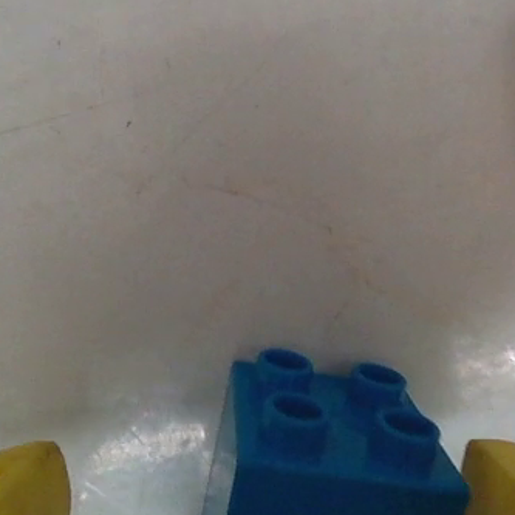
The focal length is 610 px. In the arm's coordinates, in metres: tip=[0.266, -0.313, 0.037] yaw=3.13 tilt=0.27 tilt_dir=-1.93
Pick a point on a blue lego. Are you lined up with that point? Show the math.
Blue lego: at (336, 501)
Spot straight below the gripper: (263, 472)
Error right in the image ≈ 0.008 m
Error up in the image ≈ 0.005 m (as if seen from straight overhead; perspective puts the point's pixel below the landing spot)
Image right, in the arm's axes = (cos(yaw), sin(yaw)) = (cos(3.13), sin(3.13)) = (-1.000, 0.012)
Image up, in the arm's axes = (-sin(yaw), cos(yaw)) = (-0.012, -1.000)
Move = error right × image right + error up × image up = 0.008 × (-1.000, 0.012) + 0.005 × (-0.012, -1.000) = (-0.008, -0.005) m
Goal = tip + move = (0.266, -0.313) + (-0.008, -0.005) = (0.258, -0.318) m
Distance to move = √((-0.008)² + (-0.005)²) = 0.009 m
Lined up (within 0.02 m)? 0.009 < 0.02, so yes
